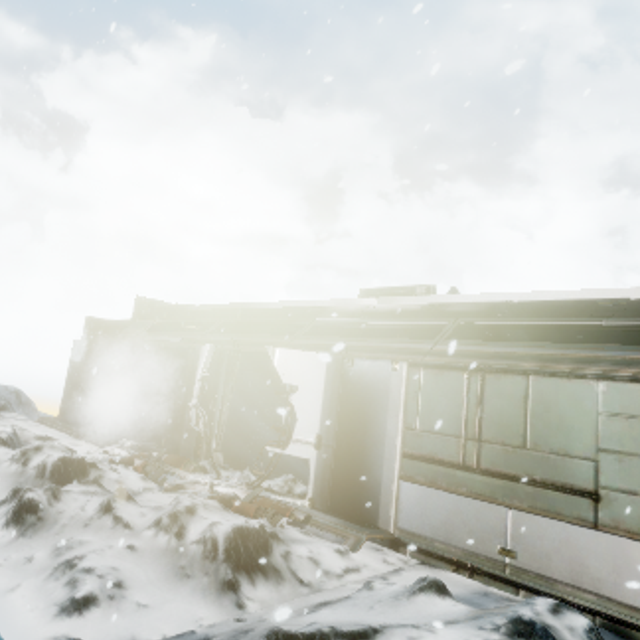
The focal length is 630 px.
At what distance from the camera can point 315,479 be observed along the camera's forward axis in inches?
466

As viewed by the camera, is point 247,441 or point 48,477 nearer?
point 48,477

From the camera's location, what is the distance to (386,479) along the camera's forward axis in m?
11.1

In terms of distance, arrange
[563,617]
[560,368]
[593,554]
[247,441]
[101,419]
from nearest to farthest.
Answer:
[563,617]
[593,554]
[560,368]
[101,419]
[247,441]

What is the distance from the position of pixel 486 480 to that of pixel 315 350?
4.45 m

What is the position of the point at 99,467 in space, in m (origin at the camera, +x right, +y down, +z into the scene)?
(-4.50, 2.95, 12.57)

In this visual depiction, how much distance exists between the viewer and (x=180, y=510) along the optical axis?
9.16m

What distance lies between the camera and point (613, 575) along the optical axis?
27.7ft

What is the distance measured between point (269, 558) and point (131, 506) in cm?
238

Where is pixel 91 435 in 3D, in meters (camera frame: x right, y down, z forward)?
(-6.50, 3.24, 17.41)

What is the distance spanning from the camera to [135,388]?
57.1 ft

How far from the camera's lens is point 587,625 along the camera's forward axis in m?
6.71

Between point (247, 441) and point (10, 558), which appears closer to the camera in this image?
point (10, 558)

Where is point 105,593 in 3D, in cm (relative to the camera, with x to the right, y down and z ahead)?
(-260, 322, 759)

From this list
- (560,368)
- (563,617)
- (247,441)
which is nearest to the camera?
(563,617)

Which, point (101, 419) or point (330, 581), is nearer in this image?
point (330, 581)

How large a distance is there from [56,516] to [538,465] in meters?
6.92

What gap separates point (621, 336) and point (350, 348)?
219 inches

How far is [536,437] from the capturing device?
931 cm

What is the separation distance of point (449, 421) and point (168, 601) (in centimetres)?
480

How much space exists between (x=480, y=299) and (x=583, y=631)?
26.4ft

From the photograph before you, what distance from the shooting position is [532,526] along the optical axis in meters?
9.18

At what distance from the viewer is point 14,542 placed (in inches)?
359
